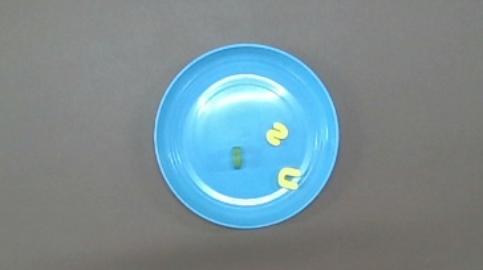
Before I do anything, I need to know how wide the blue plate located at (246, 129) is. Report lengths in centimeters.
19.7 cm.
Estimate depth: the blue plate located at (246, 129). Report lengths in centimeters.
57.1 cm.
